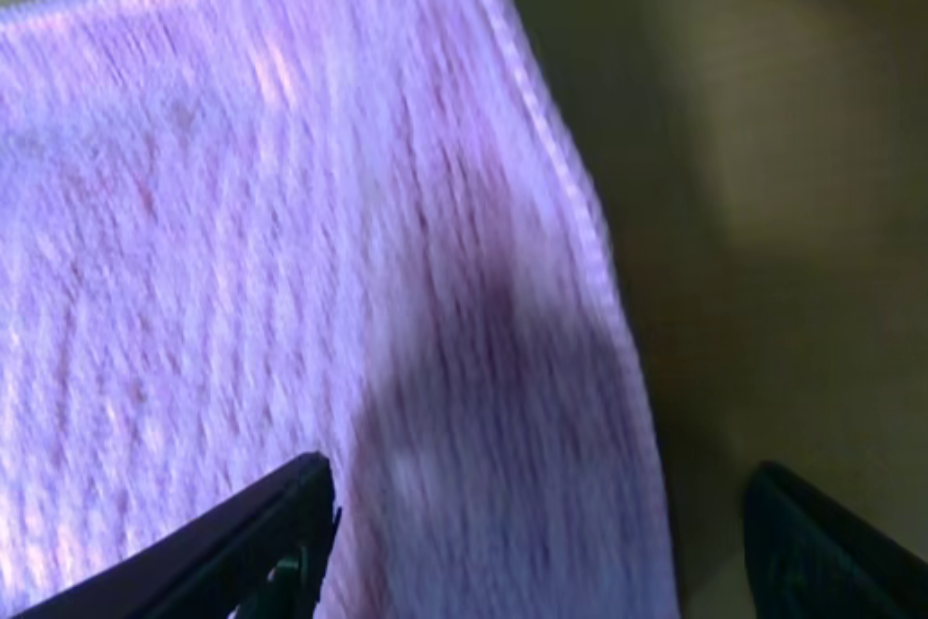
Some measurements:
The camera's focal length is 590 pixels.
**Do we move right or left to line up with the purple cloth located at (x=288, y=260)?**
left

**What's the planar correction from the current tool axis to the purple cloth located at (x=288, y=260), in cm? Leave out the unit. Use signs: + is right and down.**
-4.9, -2.9

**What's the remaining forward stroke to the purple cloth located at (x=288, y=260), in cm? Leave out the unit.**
3.5

